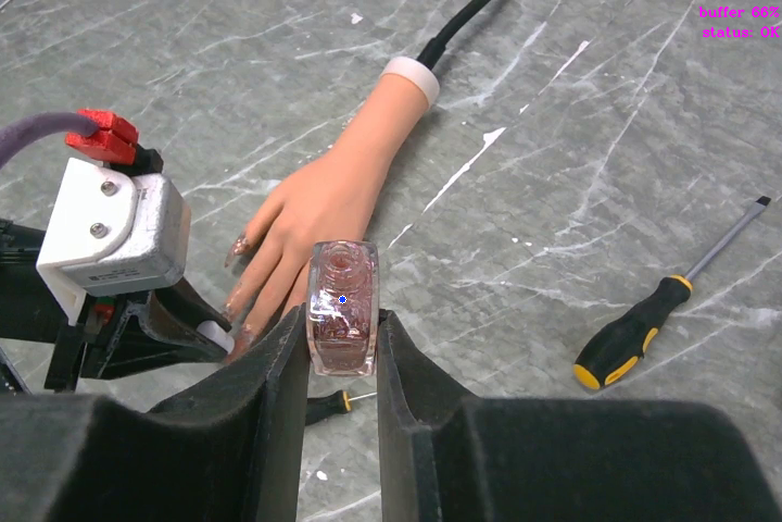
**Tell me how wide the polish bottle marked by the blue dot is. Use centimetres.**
Approx. 2.0 cm

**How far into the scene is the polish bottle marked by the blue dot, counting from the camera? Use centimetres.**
Approx. 13.1 cm

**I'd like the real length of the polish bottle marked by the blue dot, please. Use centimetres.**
Approx. 4.0 cm

